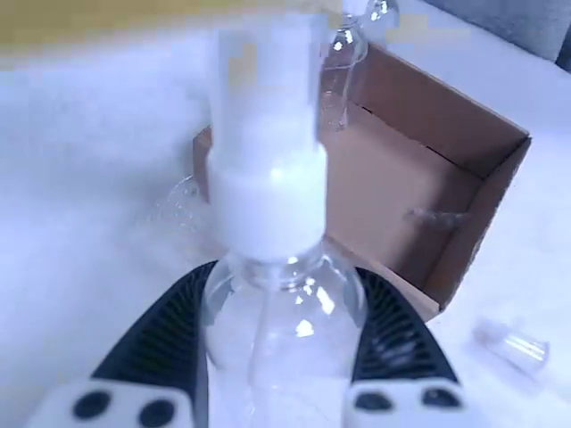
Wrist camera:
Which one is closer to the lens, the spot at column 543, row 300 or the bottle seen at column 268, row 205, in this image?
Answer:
The bottle seen at column 268, row 205.
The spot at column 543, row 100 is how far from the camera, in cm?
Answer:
37.0 cm.
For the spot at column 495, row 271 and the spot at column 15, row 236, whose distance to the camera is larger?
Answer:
The spot at column 495, row 271.
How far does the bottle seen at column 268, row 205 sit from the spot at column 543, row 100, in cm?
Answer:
38.4 cm.
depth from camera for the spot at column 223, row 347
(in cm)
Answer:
10.3 cm.
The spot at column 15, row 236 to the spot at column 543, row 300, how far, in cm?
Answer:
32.3 cm.
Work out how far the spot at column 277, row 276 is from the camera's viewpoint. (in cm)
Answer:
10.0 cm.
